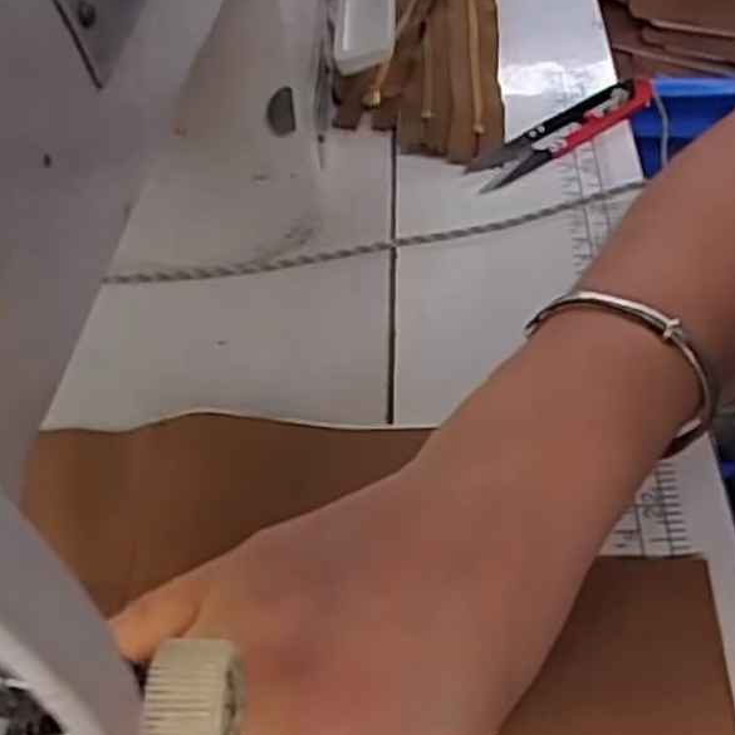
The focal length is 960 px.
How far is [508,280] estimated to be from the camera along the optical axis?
384mm

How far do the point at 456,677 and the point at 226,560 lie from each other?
2.80 inches

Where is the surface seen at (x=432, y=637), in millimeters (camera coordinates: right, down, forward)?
(15, 62, 222)

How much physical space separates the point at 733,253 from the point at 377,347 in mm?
136

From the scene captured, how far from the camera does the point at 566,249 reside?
0.393 m

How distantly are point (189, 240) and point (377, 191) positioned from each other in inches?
3.35

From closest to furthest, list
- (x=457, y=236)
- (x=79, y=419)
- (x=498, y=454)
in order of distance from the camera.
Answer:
(x=498, y=454) → (x=79, y=419) → (x=457, y=236)

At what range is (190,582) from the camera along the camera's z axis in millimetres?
258

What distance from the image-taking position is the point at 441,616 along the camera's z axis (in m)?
0.223

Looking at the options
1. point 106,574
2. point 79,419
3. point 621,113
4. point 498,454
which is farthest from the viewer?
point 621,113

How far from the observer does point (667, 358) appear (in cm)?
27.0

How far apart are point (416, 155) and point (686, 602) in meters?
0.232

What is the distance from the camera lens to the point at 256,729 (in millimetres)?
210

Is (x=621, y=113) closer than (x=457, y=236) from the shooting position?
No

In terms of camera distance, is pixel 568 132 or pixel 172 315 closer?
pixel 172 315

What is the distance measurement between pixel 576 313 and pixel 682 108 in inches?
14.03

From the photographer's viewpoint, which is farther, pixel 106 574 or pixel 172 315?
pixel 172 315

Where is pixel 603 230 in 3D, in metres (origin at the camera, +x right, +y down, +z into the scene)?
(0.100, -0.058, 0.398)

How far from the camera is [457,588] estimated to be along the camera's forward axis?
0.741ft

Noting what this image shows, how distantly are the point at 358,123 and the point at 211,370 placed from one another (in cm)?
16.1

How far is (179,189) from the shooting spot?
14.48 inches

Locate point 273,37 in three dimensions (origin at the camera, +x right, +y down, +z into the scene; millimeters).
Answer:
(-33, -117, 340)

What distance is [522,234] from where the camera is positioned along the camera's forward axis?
0.399 meters
